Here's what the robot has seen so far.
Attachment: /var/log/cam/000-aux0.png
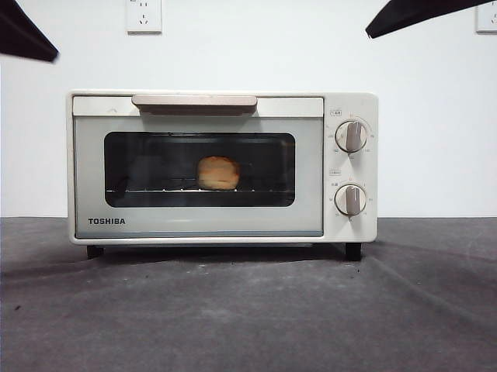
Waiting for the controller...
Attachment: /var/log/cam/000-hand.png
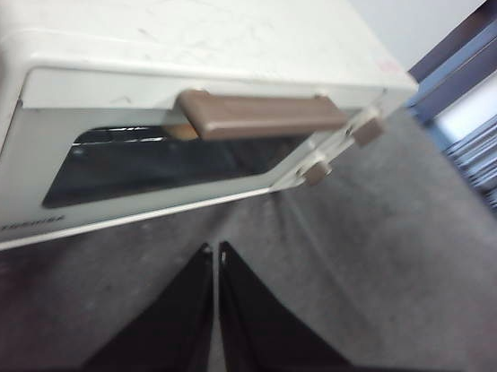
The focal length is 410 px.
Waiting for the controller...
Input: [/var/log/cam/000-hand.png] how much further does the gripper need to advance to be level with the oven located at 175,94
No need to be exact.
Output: 9 cm more.
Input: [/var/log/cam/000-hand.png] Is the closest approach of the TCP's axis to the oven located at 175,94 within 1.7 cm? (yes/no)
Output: no
